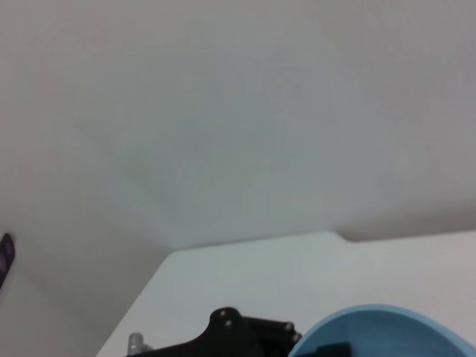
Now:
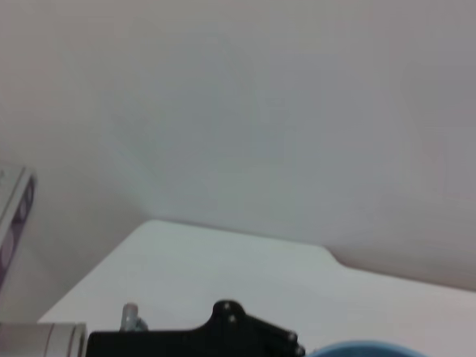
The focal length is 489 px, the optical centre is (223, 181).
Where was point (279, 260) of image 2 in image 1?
[296, 251]
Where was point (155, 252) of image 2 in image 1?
[182, 277]
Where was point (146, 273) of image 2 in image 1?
[178, 297]
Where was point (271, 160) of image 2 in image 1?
[261, 157]
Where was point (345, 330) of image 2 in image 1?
[367, 297]
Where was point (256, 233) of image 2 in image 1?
[269, 233]
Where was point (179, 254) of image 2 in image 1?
[204, 272]
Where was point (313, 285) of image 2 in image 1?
[331, 265]
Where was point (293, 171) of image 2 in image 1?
[283, 161]
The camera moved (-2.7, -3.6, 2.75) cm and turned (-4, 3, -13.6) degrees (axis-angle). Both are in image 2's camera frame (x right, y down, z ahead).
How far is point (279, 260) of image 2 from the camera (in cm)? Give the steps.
Match in image 1: (296, 251)
Lens distortion: small
With the camera's turn undone = (296, 251) rotated by (4, -3, 13.6) degrees = (256, 228)
Disparity in y = 228 - 260 = -32 px
Pixels from centre = 228 - 181 = 47 px
Depth = (focal length * move down - pixels from centre * move ahead) / disparity = (489 * (-3.6) - 47 * 2.75) / (-32) = (-1760.4 - 129.25) / (-32) = -1889.65 / (-32) = 59.1 cm
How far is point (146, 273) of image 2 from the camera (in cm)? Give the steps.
Match in image 1: (178, 297)
Lens distortion: small
With the camera's turn undone = (178, 297) rotated by (4, -3, 13.6) degrees = (131, 246)
Disparity in y = 246 - 273 = -27 px
Pixels from centre = 246 - 181 = 65 px
Depth = (focal length * move down - pixels from centre * move ahead) / disparity = (489 * (-3.6) - 65 * 2.75) / (-27) = (-1760.4 - 178.75) / (-27) = -1939.15 / (-27) = 71.8 cm
